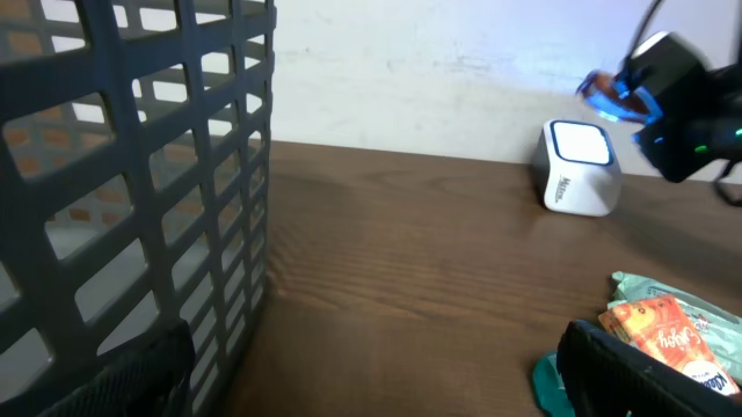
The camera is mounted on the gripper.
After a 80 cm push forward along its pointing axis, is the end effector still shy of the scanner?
No
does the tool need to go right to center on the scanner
Yes
